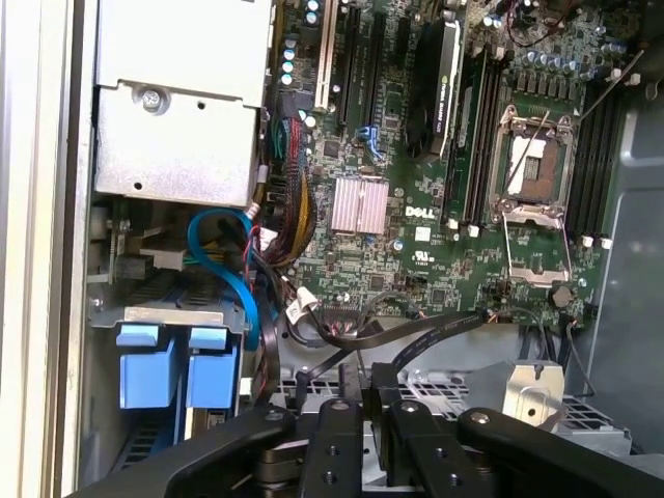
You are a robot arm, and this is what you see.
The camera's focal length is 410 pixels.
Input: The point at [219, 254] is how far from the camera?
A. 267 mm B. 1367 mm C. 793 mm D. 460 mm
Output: A
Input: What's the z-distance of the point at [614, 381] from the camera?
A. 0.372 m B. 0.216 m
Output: A
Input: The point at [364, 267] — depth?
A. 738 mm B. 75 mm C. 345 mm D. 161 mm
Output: C
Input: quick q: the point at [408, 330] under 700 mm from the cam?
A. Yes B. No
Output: A
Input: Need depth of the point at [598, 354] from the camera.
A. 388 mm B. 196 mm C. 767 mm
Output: A
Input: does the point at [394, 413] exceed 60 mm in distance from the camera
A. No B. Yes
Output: B
